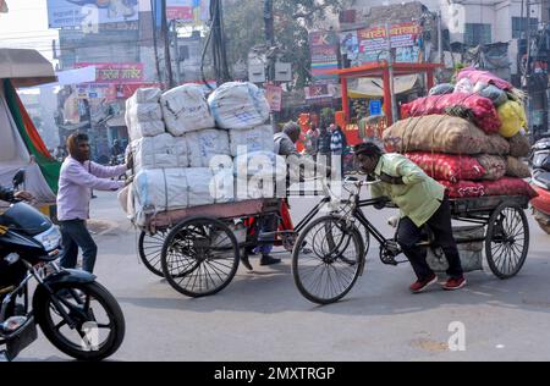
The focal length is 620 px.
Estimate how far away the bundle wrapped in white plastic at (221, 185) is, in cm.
574.6
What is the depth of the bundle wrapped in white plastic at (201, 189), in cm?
564.1
